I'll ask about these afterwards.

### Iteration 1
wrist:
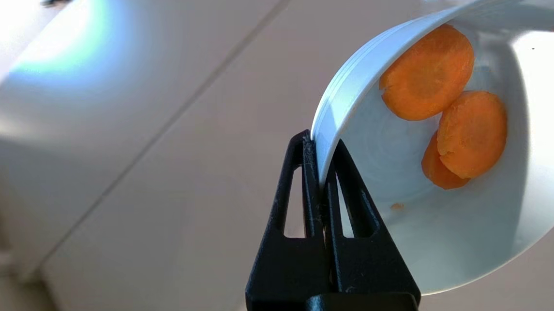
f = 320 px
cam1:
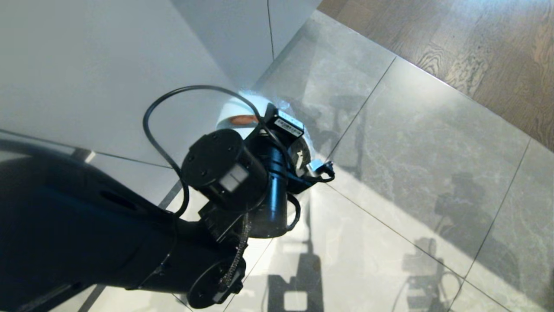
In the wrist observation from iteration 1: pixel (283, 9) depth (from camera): 39 centimeters
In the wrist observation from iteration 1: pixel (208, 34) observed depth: 42 centimeters

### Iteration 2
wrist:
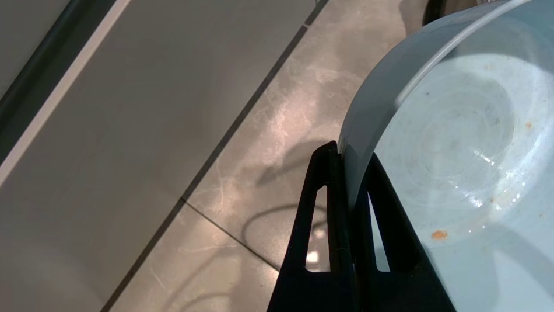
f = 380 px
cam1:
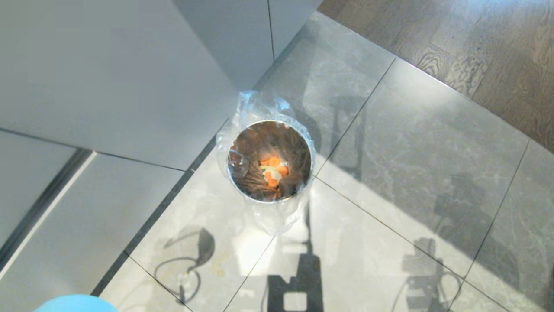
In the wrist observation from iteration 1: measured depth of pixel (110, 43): 49 centimeters
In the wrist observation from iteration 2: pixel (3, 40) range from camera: 19 centimeters
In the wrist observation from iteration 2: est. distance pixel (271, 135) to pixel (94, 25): 41 centimeters
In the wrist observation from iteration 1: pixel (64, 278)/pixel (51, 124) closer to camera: pixel (64, 278)
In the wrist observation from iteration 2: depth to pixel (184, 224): 64 centimeters
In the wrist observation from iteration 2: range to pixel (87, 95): 26 centimeters
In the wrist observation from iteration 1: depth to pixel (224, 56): 40 centimeters
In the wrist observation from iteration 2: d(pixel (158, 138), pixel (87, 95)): 12 centimeters
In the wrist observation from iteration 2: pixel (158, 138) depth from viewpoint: 38 centimeters
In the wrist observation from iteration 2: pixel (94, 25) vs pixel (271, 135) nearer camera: pixel (94, 25)
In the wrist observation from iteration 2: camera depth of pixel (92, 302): 51 centimeters
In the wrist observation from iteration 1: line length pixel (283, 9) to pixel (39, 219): 42 centimeters
